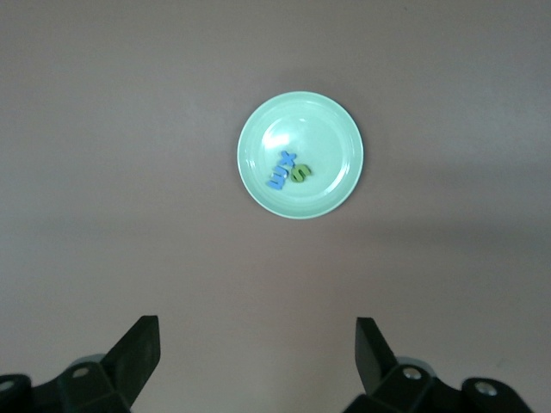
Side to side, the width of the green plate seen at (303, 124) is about 19.9 centimetres.
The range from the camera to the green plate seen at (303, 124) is 53.8 centimetres.
